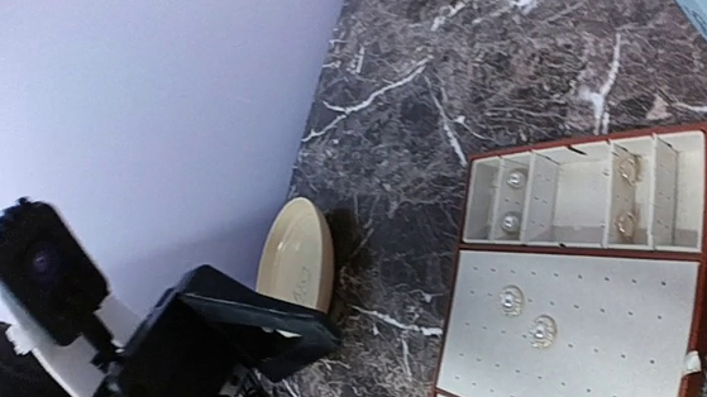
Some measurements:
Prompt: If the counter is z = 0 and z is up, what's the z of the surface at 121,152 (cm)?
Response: around 24.9 cm

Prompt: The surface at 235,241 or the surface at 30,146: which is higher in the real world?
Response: the surface at 30,146

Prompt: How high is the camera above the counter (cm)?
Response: around 20.6 cm

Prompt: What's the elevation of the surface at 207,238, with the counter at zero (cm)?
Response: around 9.4 cm

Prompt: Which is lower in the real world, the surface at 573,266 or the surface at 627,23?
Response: the surface at 627,23

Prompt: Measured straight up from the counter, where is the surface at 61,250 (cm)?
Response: around 23.5 cm

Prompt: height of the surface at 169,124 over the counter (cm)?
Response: around 19.1 cm

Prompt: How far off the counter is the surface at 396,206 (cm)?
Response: around 0.0 cm

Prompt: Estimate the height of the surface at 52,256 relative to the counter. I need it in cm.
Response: around 23.8 cm

